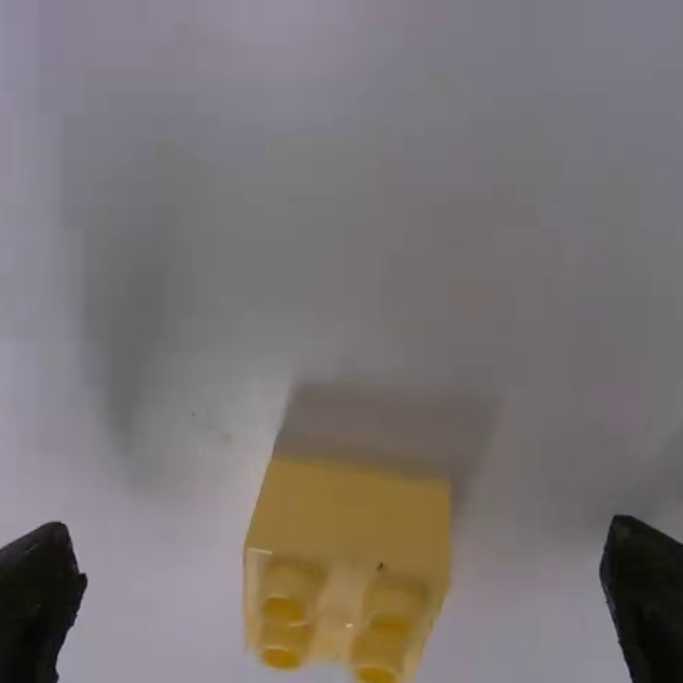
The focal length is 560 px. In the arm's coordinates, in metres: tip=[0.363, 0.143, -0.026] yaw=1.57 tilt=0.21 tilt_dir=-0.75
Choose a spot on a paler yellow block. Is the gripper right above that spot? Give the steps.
Paler yellow block: at (349, 544)
Spot straight below the gripper: (340, 552)
Gap right in the picture ≈ 0.003 m
Gap up in the picture ≈ 0.010 m
Picture right, in the arm's axes = (cos(yaw), sin(yaw)) = (cos(1.57), sin(1.57)) = (0.001, 1.000)
Picture up, in the arm's axes = (-sin(yaw), cos(yaw)) = (-1.000, 0.001)
Move = gap right * picture right + gap up * picture up = 0.003 * (0.001, 1.000) + 0.010 * (-1.000, 0.001) = (-0.010, 0.003) m
New position = tip + move = (0.363, 0.143) + (-0.010, 0.003) = (0.353, 0.146) m
Distance to move = sqrt((-0.010)^2 + 0.003^2) = 0.010 m
Lined up (within 0.02 m)? 0.010 < 0.02, so yes
